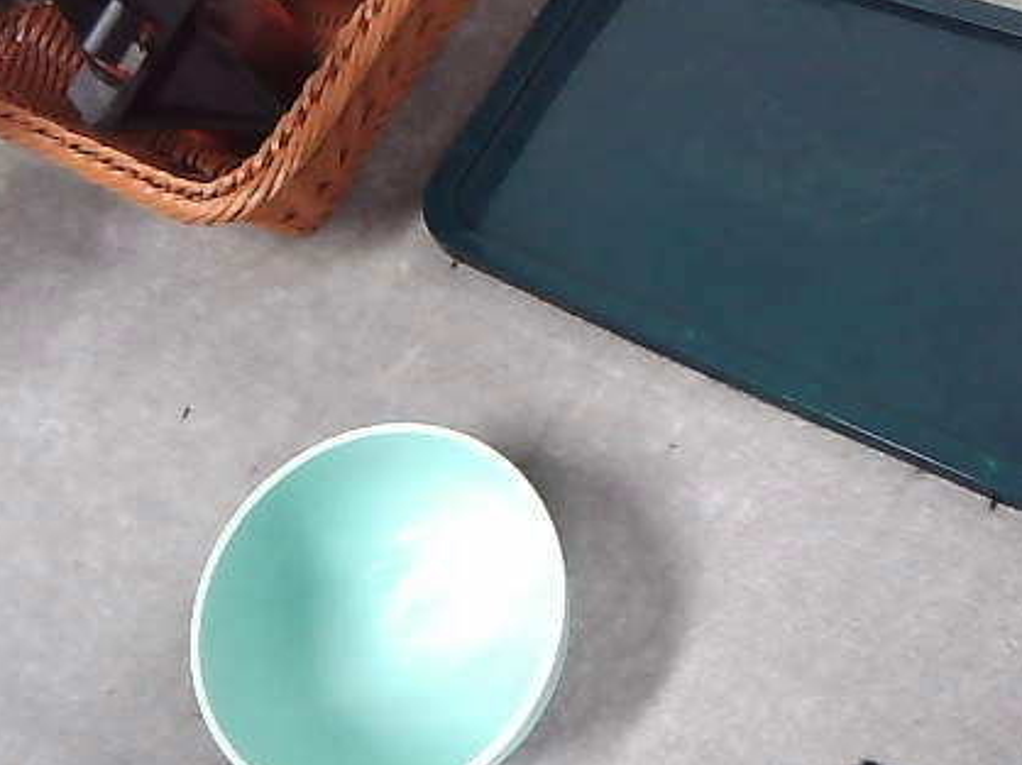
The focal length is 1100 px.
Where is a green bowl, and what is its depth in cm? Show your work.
Position in the image: (385, 622)
Endpoints: (191, 620), (568, 620)
Size in the image = 568 − 191 = 377 px
Physical size ≈ 12.6 cm
Depth = focal length × physical size / size in the image = 1100 × 12.6 / 377 = 36.8 cm
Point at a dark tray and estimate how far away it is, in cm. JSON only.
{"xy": [871, 199], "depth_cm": 38.0}
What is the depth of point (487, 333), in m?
0.413
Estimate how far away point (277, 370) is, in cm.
43.4
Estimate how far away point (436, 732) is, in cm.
36.4
